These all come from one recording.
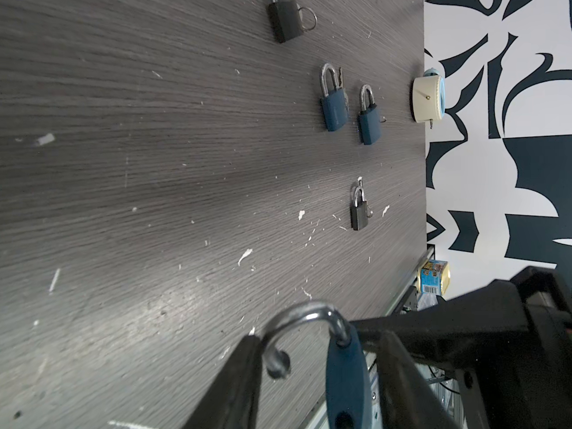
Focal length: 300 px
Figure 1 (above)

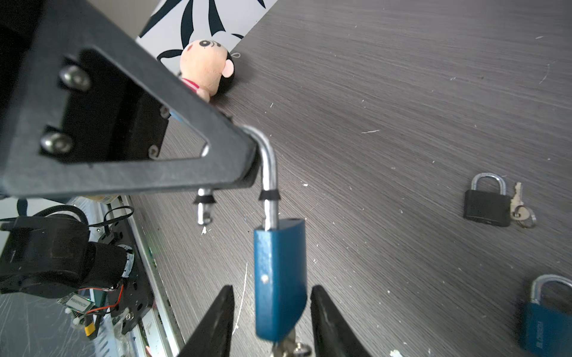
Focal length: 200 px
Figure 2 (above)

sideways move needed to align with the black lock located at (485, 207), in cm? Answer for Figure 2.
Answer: 21.3 cm right
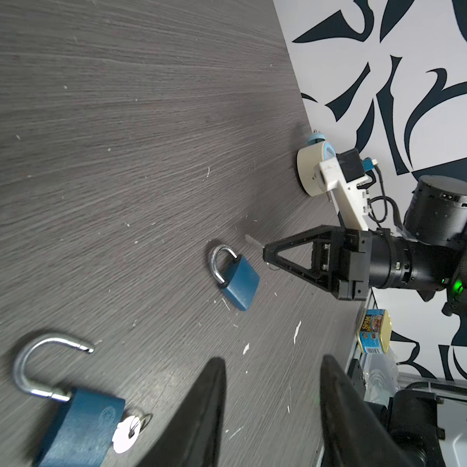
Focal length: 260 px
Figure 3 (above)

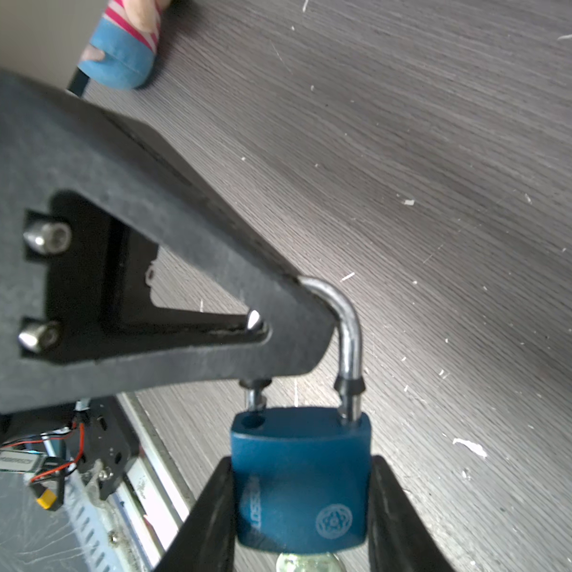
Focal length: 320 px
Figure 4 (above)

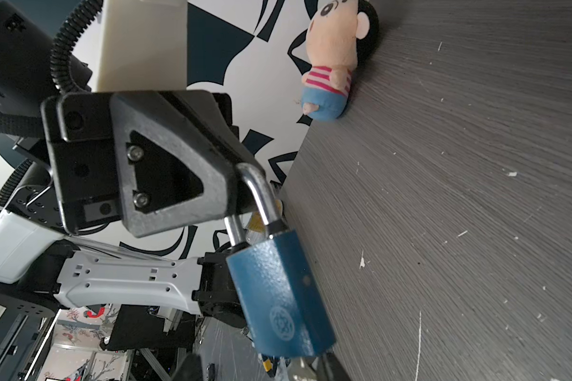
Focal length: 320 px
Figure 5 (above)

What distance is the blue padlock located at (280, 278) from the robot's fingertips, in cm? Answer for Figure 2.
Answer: 2.9 cm
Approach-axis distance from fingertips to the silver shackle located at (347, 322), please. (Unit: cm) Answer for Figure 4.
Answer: 0.8 cm
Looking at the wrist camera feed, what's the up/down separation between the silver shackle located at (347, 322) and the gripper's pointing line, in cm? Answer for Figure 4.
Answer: 4.4 cm up
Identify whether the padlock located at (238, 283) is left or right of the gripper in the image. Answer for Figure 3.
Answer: left
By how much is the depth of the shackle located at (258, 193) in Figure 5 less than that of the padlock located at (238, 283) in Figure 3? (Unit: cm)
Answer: 17.3 cm
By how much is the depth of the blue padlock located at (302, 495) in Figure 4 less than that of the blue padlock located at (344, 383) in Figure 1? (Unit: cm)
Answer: 2.8 cm
